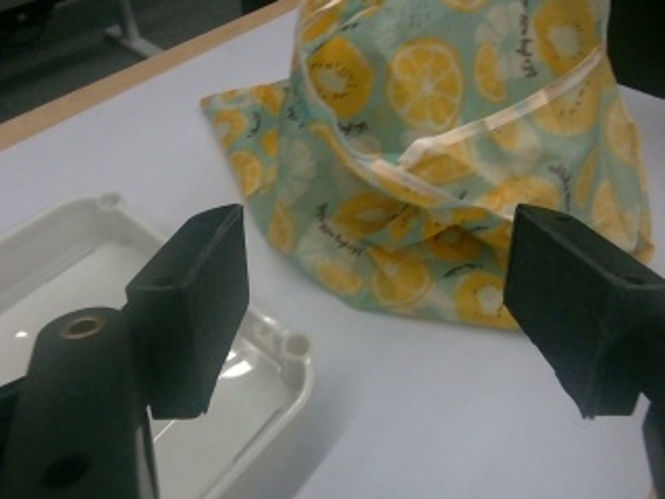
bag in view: Yes
